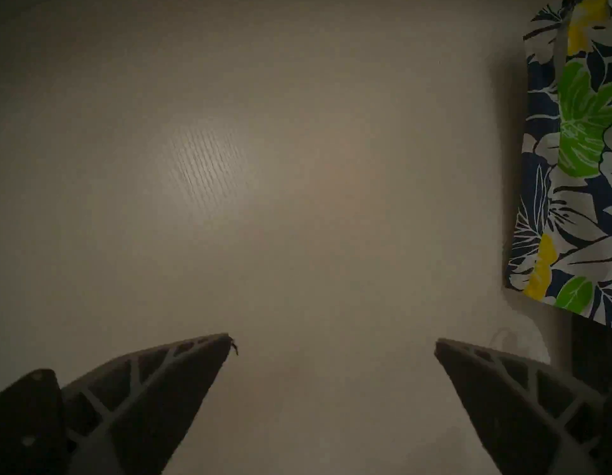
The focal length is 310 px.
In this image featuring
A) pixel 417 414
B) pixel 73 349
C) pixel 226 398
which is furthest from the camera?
pixel 417 414

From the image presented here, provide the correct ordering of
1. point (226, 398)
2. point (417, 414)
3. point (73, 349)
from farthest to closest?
point (417, 414), point (226, 398), point (73, 349)

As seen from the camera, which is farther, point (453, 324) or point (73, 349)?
point (453, 324)

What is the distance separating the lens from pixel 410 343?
36.4 centimetres

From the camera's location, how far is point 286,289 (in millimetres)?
319

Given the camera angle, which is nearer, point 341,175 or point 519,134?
point 341,175

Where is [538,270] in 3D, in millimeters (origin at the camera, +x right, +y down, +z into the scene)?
(329, 44, 389)

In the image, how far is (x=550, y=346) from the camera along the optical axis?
44.2 cm

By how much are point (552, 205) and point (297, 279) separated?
0.356 meters

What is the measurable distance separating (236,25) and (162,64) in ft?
0.281

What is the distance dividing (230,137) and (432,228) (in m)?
0.255

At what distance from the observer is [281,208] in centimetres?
31.8

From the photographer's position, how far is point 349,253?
1.114 feet

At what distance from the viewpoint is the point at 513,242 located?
39.9 cm

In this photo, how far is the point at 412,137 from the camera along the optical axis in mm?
362

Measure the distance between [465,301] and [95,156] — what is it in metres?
0.451

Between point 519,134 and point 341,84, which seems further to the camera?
point 519,134

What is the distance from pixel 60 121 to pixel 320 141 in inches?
9.88

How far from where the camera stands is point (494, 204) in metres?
0.404

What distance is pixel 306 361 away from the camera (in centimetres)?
32.5

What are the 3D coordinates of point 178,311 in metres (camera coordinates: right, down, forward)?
(-0.121, 0.069, 0.288)

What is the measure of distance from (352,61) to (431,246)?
0.779 feet

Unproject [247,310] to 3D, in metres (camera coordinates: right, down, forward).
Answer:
(-0.059, 0.073, 0.308)
